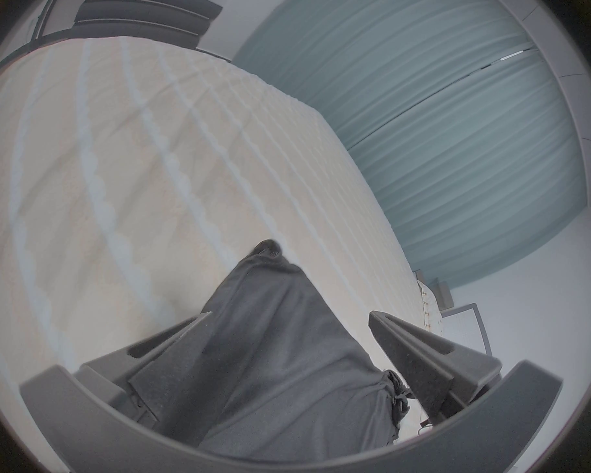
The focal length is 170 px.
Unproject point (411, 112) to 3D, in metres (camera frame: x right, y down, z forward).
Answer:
(0.859, -0.903, 0.909)

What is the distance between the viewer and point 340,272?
295 millimetres

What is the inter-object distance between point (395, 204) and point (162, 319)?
1.53 m

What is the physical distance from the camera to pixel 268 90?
1.489 ft

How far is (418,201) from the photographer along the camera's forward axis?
1.18 m

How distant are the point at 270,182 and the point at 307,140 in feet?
1.06

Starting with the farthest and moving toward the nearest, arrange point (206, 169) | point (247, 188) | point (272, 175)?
point (272, 175) → point (247, 188) → point (206, 169)

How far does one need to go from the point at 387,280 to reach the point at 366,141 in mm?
1123

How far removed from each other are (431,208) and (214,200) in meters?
1.56

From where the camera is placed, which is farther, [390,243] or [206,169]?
[390,243]

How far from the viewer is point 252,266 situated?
0.531 feet

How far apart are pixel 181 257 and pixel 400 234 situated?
5.259 ft

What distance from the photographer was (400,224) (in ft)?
4.33

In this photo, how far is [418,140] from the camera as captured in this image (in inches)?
38.59

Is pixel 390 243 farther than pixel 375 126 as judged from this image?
No

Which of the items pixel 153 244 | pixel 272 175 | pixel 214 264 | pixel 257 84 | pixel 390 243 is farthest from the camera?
pixel 390 243

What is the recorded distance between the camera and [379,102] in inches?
38.37

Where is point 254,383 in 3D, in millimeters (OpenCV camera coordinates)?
(-34, 126, 114)

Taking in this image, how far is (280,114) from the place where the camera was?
415mm

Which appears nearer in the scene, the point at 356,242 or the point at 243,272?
the point at 243,272

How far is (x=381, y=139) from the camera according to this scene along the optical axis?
3.612ft

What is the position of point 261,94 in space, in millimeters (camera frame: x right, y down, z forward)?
(-95, -403, 385)

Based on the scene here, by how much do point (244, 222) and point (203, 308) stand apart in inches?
3.97
